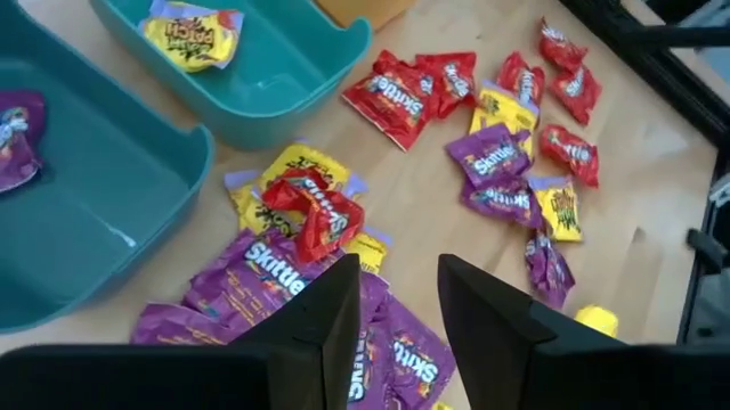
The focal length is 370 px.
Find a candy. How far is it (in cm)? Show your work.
Position in the image: (564, 146)
Edges: (543, 130), (598, 171)
Span in the image = sqrt((598 - 543)**2 + (171 - 130)**2) = 69 px
Real span ~ 8.0 cm
Distance = focal length * real span / span in the image = 370 * 8.0 / 69 = 42.9 cm
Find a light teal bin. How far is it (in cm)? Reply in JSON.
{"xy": [252, 100], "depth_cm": 31.8}
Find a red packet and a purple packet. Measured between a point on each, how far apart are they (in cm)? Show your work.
Red packet: pixel (298, 193), depth ~ 26.8 cm
Purple packet: pixel (551, 277), depth ~ 35.3 cm
Difference in the image plane ~ 23.9 cm
Depth difference = 35.3 - 26.8 = 8.5 cm
Straight-line distance = sqrt(difference in the image plane**2 + depth difference**2) = sqrt(23.9**2 + 8.5**2) = 25.4 cm
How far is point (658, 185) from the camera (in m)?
0.483
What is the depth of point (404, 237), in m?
0.330
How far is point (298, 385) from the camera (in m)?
0.050
